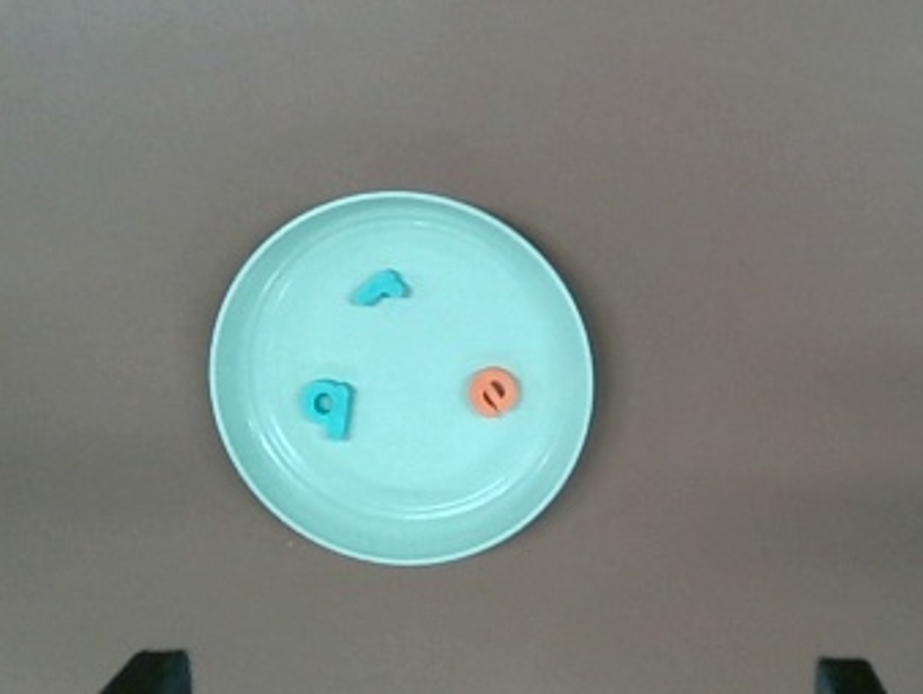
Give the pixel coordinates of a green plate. <260, 427>
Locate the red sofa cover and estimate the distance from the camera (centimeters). no red sofa cover in view
